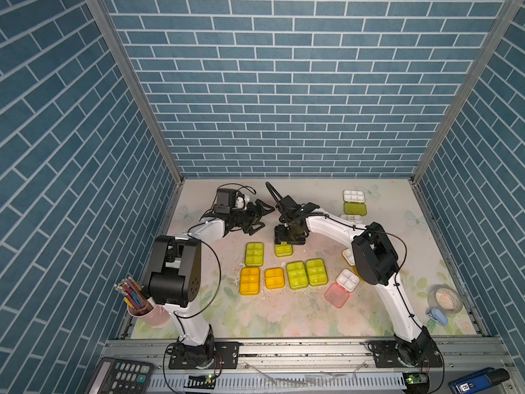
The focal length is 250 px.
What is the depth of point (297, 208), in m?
0.82
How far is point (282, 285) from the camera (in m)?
0.89
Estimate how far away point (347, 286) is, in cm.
88.6
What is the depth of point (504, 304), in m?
0.77
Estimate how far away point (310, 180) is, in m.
1.24
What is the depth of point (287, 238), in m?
0.89
